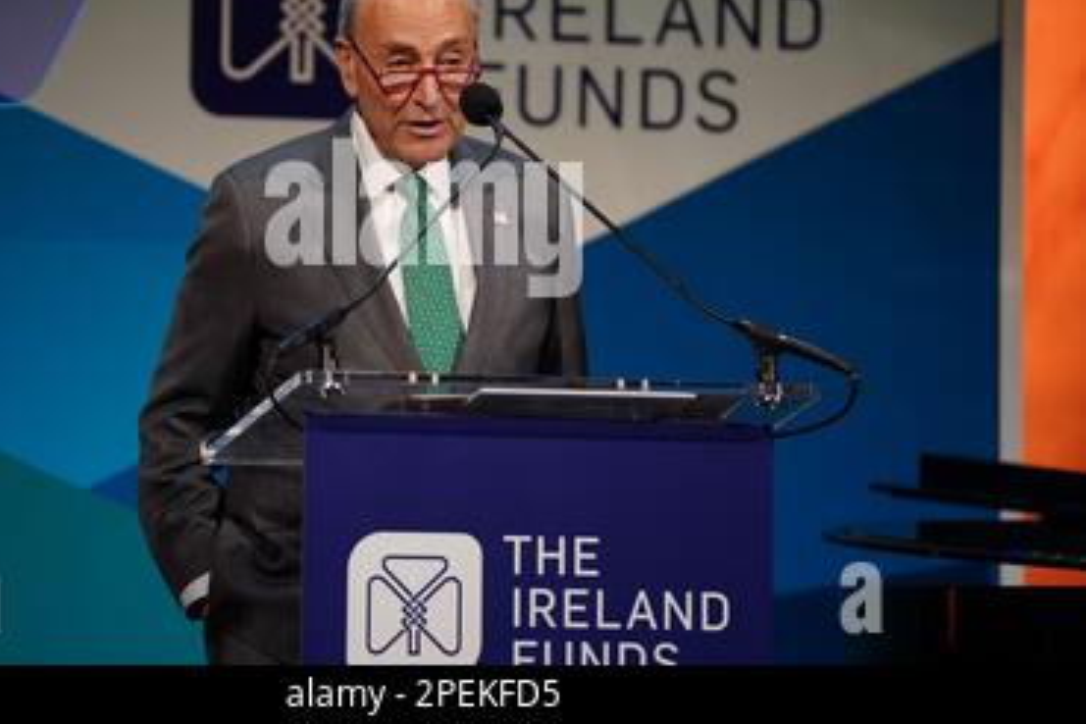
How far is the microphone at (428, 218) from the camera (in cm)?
605.1
